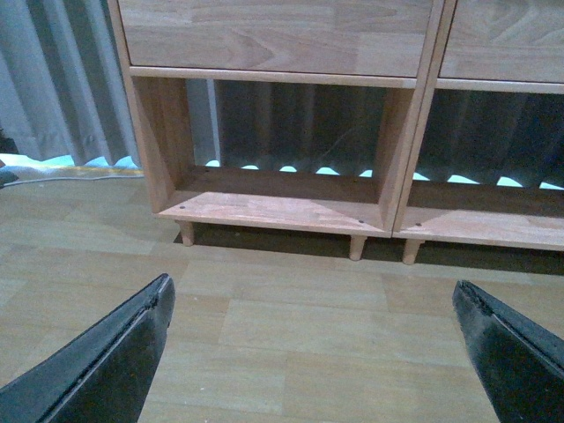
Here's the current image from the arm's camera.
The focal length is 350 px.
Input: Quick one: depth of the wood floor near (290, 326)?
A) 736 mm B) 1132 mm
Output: A
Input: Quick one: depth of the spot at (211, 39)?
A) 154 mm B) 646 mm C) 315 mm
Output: B
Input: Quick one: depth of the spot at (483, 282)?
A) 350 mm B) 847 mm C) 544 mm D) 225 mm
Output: B
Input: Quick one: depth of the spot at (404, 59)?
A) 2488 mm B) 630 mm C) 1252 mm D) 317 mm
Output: B
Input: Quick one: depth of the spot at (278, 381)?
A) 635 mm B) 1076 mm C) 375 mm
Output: A
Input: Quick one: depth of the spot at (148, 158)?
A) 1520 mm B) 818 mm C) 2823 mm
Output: B
